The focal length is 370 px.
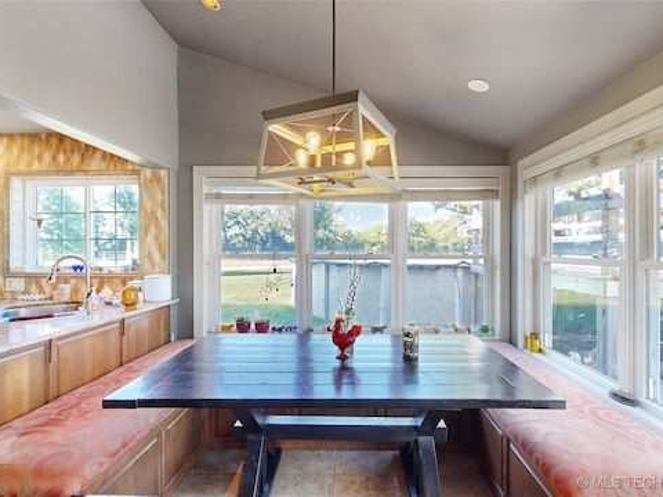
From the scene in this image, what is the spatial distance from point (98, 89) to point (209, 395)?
6.71 ft

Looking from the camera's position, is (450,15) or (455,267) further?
(455,267)

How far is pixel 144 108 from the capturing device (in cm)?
290

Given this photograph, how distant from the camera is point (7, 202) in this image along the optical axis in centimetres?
353

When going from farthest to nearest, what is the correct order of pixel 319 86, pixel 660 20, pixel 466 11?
pixel 319 86, pixel 466 11, pixel 660 20

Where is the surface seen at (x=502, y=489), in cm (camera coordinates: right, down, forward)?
(94, 133, 198)

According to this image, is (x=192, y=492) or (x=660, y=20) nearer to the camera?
(x=660, y=20)

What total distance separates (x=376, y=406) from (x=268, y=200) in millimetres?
2253

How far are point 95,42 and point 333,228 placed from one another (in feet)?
7.05

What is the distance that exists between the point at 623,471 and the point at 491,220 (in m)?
2.31

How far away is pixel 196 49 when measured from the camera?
3.34 m

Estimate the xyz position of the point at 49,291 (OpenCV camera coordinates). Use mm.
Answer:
(-2565, 397, 3469)

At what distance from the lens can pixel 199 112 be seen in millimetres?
3405

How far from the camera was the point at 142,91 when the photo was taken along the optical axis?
2.89m

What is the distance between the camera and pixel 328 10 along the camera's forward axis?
2.17 meters

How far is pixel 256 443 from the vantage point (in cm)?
197

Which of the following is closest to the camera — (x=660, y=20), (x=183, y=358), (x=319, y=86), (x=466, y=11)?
(x=660, y=20)

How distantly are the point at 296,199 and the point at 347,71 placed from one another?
116 centimetres

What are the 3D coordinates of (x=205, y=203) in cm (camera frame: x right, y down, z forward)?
(-115, -41, 341)

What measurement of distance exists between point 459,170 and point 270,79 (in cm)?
189

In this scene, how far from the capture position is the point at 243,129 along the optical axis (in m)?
3.37

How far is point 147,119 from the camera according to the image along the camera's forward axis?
293cm
